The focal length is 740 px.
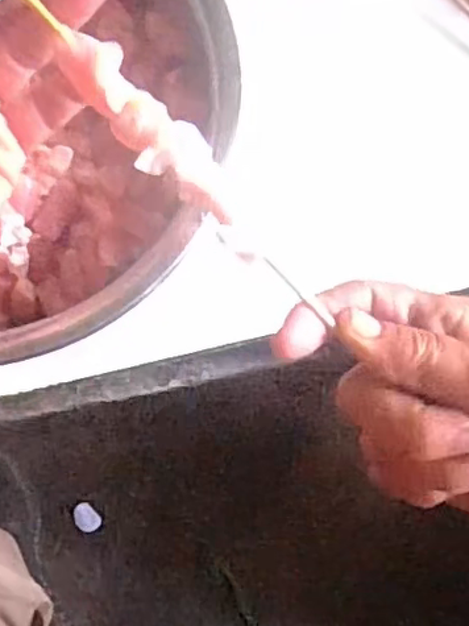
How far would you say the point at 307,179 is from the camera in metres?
0.416

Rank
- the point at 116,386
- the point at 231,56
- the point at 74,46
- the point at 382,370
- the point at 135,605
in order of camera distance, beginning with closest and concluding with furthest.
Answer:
1. the point at 74,46
2. the point at 382,370
3. the point at 231,56
4. the point at 116,386
5. the point at 135,605

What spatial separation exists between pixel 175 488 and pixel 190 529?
0.143 feet

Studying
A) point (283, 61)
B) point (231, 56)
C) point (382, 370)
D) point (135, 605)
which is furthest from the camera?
point (135, 605)

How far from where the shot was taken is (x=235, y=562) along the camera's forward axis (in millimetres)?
757

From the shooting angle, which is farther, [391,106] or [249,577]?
[249,577]

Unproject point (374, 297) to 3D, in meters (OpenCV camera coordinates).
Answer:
(0.050, -0.006, 0.274)

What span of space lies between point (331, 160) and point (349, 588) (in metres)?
0.506

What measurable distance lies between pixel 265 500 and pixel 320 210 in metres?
0.433

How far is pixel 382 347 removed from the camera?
261mm

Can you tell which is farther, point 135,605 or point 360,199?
point 135,605

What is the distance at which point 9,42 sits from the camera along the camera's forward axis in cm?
25.4

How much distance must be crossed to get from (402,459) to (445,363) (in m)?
0.038

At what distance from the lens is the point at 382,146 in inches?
16.31

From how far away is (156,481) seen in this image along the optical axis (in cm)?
75.9

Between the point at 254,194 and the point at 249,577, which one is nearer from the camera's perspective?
the point at 254,194

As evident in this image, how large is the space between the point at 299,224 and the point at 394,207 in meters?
0.051

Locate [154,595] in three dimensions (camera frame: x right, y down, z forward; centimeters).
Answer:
(-8.1, 28.4, 73.9)

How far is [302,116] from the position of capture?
16.33 inches

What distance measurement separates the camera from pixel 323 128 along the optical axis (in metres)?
0.415

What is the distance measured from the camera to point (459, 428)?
0.839 feet

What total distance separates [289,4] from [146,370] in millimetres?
270

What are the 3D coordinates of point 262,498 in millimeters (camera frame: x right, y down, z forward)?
(28, 192, 770)
